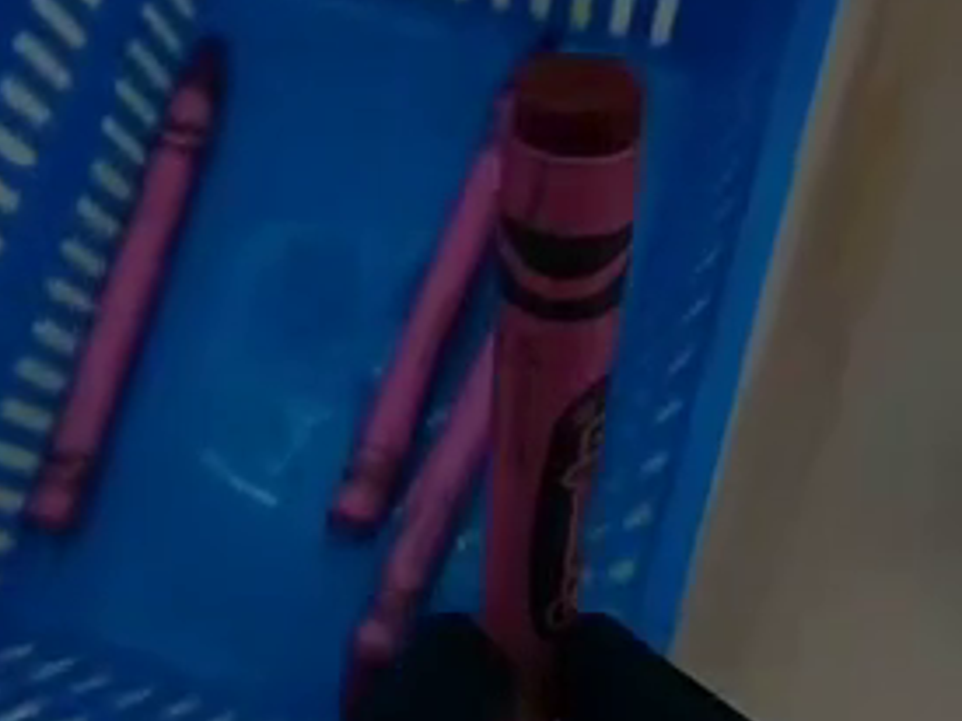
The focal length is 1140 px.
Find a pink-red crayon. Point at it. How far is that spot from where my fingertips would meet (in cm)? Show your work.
Where the fingertips would meet: pixel (530, 658), depth ≈ 10.9 cm
Pink-red crayon: pixel (194, 106), depth ≈ 19.7 cm
Ahead = object depth − fingertip depth = 19.7 − 10.9 = 8.8 cm
Right of the fingertips ≈ -5.0 cm
Down from the fingertips ≈ -8.0 cm
Total distance = √(ahead² + right² + down²) = √(8.8² + (-5.0)² + (-8.0)²) = 12.9 cm
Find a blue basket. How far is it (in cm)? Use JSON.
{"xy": [96, 673], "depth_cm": 17.9}
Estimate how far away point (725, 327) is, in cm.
13.4
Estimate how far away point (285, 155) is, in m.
0.201
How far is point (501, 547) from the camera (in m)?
0.094
